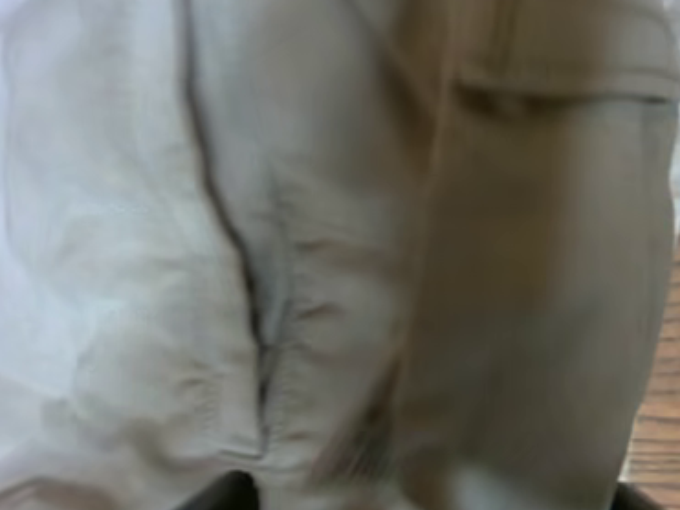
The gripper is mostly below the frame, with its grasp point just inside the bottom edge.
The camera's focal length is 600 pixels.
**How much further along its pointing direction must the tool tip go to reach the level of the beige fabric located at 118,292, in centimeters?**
Close to 13.0 cm.

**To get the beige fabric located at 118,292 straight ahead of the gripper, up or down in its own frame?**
To aim directly at the beige fabric located at 118,292, the end effector must shift, in its own frame, down.

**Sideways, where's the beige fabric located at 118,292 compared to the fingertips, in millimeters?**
118 mm left to line up with the beige fabric located at 118,292.

